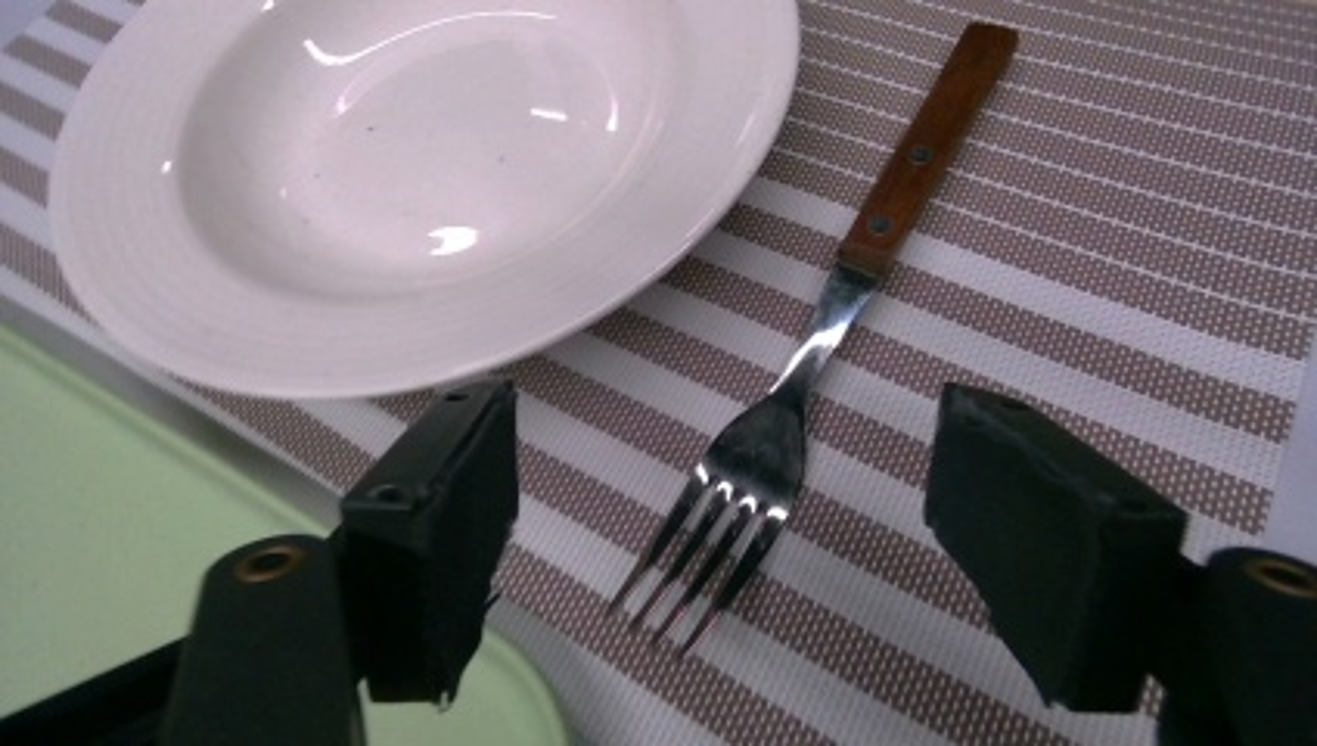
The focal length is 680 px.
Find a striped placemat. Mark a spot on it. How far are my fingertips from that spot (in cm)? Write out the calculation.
Where the fingertips would meet: pixel (710, 412), depth ≈ 11.2 cm
Striped placemat: pixel (1104, 287), depth ≈ 17.0 cm
Forward = object depth − fingertip depth = 17.0 − 11.2 = 5.8 cm
Right of the fingertips ≈ 10.4 cm
Down from the fingertips ≈ -2.8 cm
Straight-line distance = √(forward² + right² + down²) = √(5.8² + 10.4² + (-2.8)²) = 12.2 cm
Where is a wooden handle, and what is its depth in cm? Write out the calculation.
Location: (986, 48)
Edges: (906, 135), (952, 161)
Size in pixels = √((952 − 906)² + (161 − 135)²) = 53 px
Actual size ≈ 1.4 cm
Depth = focal length × actual size / size in pixels = 680 × 1.4 / 53 = 18.0 cm
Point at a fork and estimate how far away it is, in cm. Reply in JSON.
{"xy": [747, 474], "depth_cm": 15.9}
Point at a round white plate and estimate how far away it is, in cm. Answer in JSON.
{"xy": [377, 184], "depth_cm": 21.0}
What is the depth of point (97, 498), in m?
0.178
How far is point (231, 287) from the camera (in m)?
0.174
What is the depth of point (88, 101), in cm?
20.0
